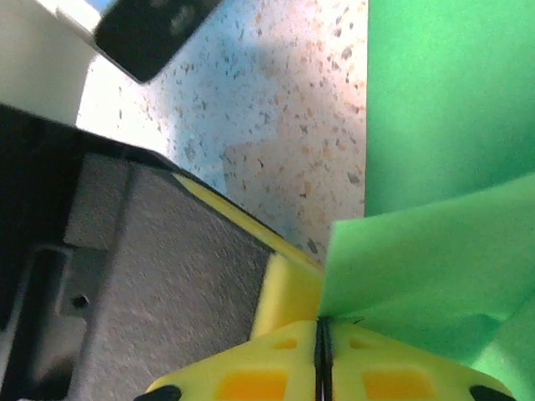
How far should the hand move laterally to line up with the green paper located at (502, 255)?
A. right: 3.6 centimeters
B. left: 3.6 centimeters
A. right: 3.6 centimeters
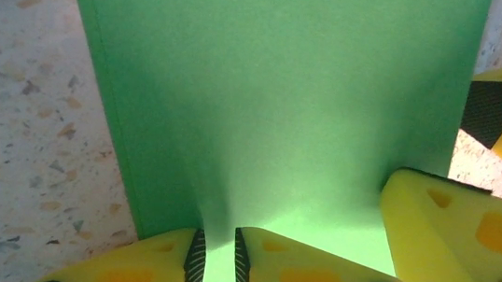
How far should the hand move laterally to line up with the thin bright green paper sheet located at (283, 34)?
right: 1.4 centimeters
